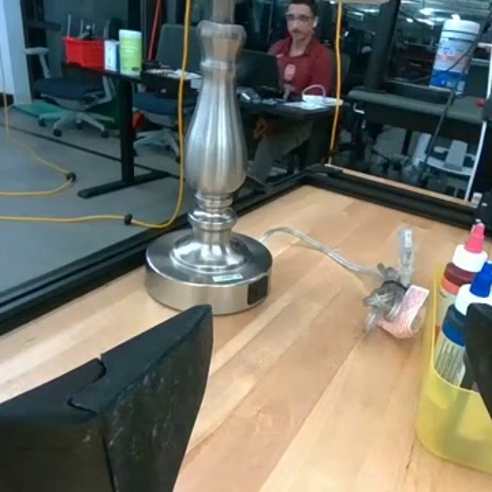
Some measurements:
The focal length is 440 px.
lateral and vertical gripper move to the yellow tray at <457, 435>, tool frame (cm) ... right: 8.6, down: 14.6
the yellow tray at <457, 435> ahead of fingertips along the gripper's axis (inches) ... 4.8
